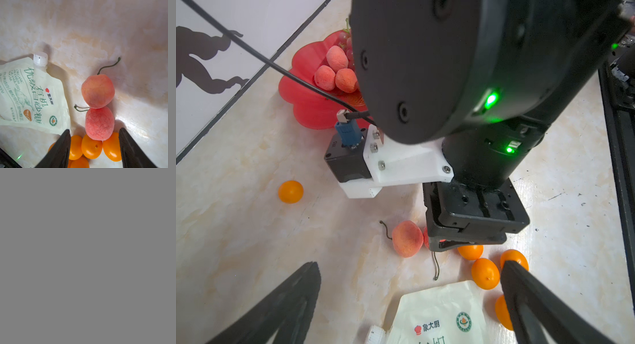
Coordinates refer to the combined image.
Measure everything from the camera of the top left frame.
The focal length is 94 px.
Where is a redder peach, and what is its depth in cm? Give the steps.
Pixel: (99, 123)
Endpoints: (85, 123), (114, 123)
Apparent size = 114 − 85 = 29 px
True size ≈ 3.7 cm
Depth = focal length × true size / apparent size = 94 × 3.7 / 29 = 12.0 cm
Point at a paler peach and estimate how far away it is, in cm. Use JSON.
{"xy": [97, 90], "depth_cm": 10.4}
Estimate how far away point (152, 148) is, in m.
0.13
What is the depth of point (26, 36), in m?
0.17
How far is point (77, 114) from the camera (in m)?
0.17
